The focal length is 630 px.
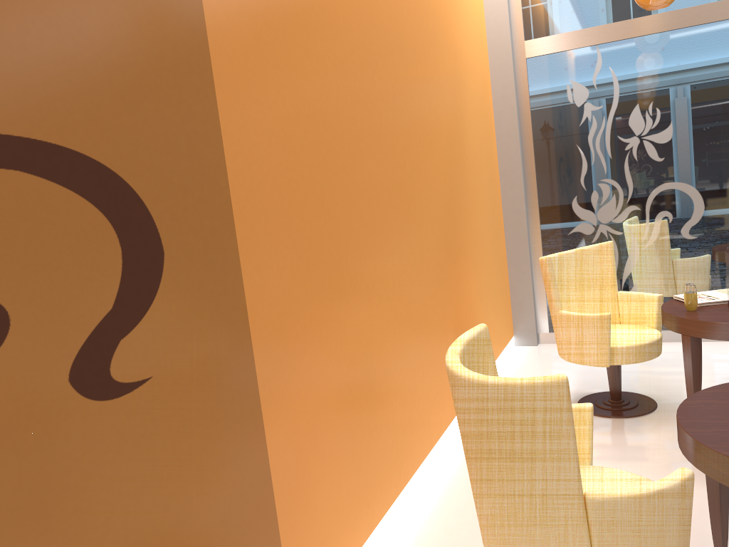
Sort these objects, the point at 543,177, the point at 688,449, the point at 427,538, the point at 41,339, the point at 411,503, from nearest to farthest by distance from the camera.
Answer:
the point at 41,339 < the point at 688,449 < the point at 427,538 < the point at 411,503 < the point at 543,177

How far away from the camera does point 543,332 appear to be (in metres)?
5.69

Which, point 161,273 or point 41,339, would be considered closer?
point 41,339

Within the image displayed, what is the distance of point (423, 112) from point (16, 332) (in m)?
2.86

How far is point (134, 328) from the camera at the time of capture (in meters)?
1.52

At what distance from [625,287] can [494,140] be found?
65.9 inches

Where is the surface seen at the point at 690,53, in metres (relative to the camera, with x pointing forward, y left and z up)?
(4.90, -2.53, 1.71)

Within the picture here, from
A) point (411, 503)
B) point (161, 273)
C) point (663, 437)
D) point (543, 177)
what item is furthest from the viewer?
point (543, 177)

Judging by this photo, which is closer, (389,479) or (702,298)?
(389,479)

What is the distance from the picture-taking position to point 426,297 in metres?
3.53

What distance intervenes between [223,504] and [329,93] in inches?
63.3

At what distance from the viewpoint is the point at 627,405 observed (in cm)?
397

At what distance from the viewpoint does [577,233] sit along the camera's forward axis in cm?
545

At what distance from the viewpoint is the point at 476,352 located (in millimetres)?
2213

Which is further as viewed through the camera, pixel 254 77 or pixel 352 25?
pixel 352 25

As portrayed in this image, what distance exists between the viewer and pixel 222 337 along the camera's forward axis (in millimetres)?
1833

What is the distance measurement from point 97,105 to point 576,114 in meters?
4.62

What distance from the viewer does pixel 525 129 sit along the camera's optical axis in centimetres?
547

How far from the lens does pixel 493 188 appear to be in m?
5.30

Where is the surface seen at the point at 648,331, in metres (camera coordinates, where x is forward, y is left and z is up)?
(3.97, -1.79, -0.36)

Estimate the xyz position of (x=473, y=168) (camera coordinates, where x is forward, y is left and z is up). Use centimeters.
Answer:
(469, -81, 78)

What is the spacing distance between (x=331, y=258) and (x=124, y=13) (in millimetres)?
1198

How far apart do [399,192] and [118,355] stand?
2007 mm
